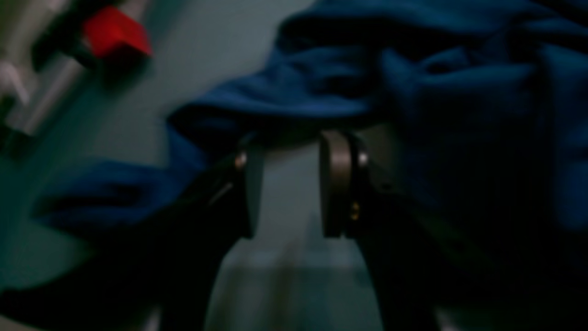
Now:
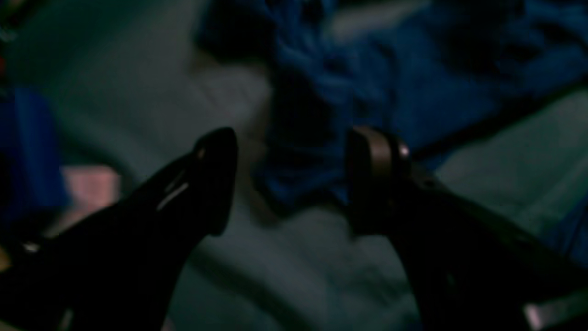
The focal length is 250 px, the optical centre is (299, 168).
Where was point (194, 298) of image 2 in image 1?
out of view
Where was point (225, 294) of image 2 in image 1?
out of view
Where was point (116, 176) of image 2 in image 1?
out of view
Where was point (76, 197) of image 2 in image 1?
out of view
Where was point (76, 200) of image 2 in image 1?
out of view
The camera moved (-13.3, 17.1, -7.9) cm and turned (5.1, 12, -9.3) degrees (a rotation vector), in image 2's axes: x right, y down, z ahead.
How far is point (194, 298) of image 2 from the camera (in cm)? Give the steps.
Same point in image 1: out of view, so can't triangulate
Depth ≈ 23.1 cm
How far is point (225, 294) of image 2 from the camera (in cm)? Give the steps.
Same point in image 1: out of view, so can't triangulate
Depth ≈ 23.0 cm
